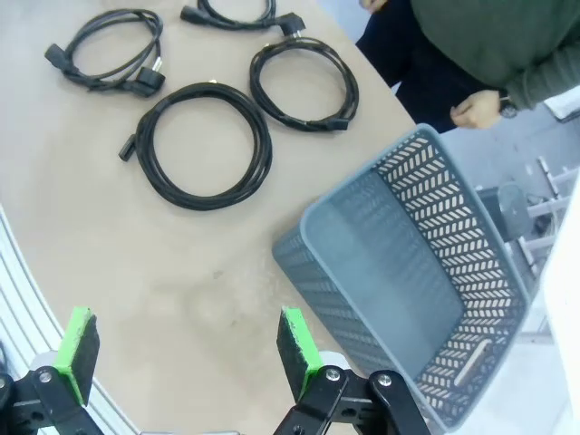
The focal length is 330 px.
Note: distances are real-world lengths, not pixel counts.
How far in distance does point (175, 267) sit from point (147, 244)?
0.138ft

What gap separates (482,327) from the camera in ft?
1.335

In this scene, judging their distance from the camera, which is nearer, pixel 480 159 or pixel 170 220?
pixel 170 220

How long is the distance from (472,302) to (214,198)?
0.407 m

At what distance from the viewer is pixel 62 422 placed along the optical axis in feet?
0.186

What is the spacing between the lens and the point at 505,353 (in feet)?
1.108

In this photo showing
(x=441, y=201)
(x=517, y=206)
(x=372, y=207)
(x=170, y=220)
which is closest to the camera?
(x=170, y=220)

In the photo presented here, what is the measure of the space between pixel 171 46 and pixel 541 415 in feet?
3.809

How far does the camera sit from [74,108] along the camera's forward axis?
0.350 m

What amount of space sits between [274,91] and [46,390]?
1.449 feet

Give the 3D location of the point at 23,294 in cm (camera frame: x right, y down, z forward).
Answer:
(-31.3, 8.3, 29.0)

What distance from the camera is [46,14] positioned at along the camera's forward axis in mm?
353

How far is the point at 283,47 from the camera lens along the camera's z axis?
1.426ft

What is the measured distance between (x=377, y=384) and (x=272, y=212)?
0.327m

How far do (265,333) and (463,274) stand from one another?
0.296m

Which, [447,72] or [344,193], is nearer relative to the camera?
[344,193]

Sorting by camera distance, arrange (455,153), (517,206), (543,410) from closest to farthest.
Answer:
1. (543,410)
2. (517,206)
3. (455,153)

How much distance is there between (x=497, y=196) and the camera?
1.157 meters

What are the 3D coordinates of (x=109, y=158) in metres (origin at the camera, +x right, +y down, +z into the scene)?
(-0.219, -0.080, 0.354)

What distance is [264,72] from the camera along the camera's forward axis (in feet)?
1.444

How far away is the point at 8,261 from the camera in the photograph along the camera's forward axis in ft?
0.954

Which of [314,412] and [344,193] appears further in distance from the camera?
[344,193]

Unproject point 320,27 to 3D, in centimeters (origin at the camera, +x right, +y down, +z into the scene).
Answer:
(5.2, -33.3, 49.1)
